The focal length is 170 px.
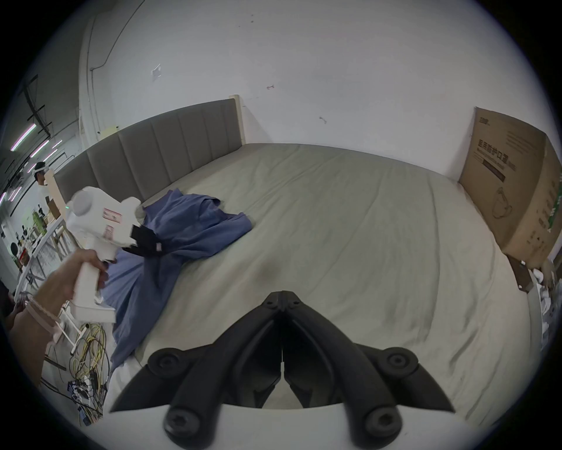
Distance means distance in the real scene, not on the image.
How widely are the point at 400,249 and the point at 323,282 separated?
0.651ft

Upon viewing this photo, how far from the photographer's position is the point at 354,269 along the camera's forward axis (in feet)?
0.94

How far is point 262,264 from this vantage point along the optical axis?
1.030ft

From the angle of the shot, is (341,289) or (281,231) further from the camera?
(281,231)

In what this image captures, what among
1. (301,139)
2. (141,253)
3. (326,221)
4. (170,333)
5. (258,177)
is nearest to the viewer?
(170,333)

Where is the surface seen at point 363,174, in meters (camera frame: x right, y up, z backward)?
(0.330, 0.201, -0.589)

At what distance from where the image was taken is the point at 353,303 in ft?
0.78

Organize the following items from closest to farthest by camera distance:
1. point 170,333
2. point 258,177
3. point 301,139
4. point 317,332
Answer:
point 317,332 < point 170,333 < point 258,177 < point 301,139

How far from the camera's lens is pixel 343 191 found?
0.49 meters

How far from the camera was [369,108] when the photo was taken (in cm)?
67.3

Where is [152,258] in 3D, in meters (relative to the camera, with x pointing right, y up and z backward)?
(-0.280, -0.072, -0.287)

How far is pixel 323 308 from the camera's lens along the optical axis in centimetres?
23.7

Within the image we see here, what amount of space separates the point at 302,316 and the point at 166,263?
1.130ft

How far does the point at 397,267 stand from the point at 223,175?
0.69 m

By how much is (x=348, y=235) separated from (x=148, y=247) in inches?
17.06

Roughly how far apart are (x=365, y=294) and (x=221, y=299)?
24.7cm

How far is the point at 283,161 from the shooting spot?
72.4cm

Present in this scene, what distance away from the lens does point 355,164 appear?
0.67 m

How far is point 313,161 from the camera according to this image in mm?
707

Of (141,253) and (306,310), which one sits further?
(141,253)

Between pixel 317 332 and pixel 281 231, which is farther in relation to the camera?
pixel 281 231

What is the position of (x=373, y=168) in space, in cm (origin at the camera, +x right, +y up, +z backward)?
(41.1, 25.5, -64.1)

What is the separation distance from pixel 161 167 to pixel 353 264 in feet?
2.81
